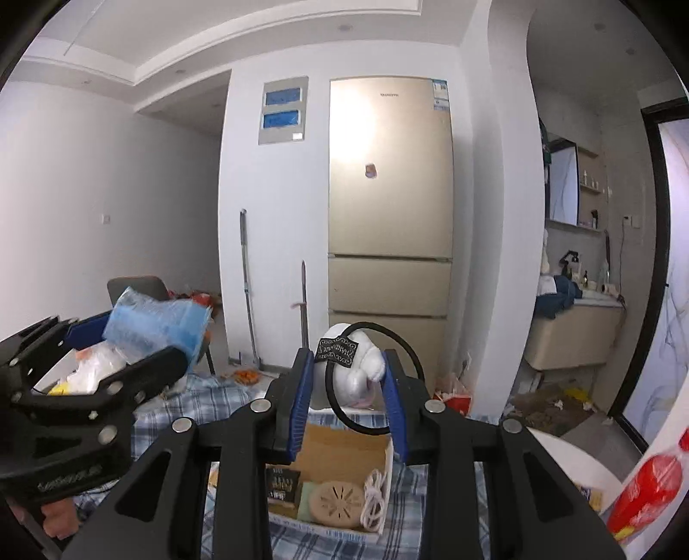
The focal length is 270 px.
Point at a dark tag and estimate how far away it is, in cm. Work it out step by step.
Pixel: (340, 349)
Opposite edges: (318, 346), (354, 353)
Size in the image = √((354 − 318)² + (353 − 346)²) = 37 px
Actual size ≈ 1.7 cm
Depth = focal length × actual size ÷ size in the image = 270 × 1.7 ÷ 37 = 12.4 cm
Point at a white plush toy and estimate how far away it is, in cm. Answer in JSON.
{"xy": [355, 384], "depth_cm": 10.7}
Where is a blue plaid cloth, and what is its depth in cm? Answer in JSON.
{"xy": [209, 399], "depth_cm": 45.5}
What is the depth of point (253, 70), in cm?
138.4
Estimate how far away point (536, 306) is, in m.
1.08
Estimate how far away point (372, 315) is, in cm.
113.2
